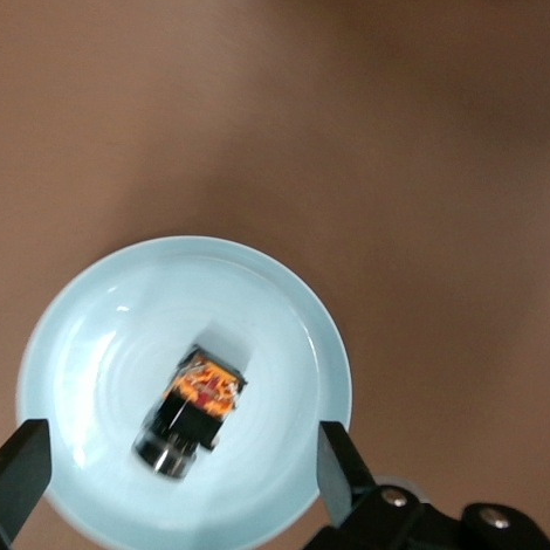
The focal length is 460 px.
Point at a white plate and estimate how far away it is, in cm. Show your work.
Location: (109, 342)
Edges: (18, 393), (350, 393)
Size in the image = 350 - 18 = 332 px
True size ~ 18.5 cm
Depth = focal length * true size / size in the image = 460 * 18.5 / 332 = 25.6 cm
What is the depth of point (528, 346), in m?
0.286
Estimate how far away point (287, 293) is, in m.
0.259
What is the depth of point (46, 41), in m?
0.255
